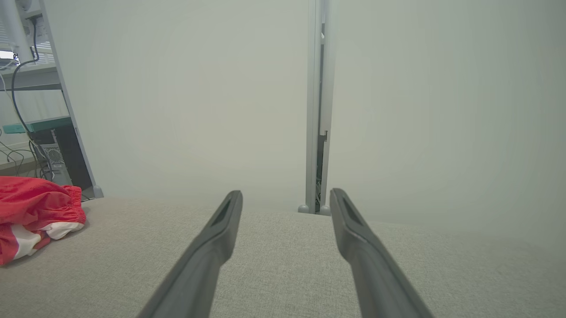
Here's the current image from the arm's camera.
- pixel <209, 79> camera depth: 69.3 centimetres
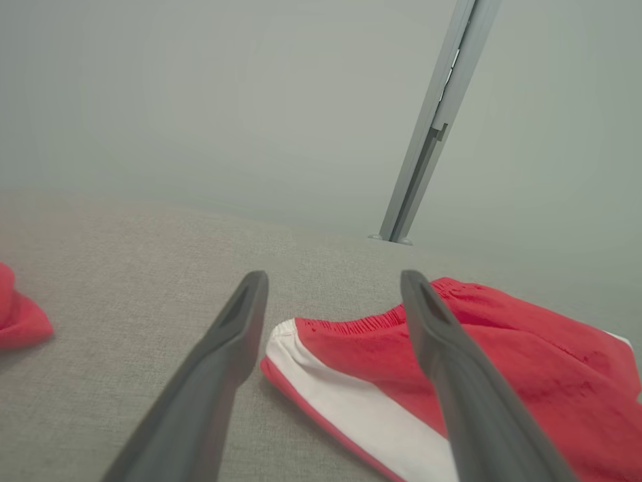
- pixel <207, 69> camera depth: 58.9 centimetres
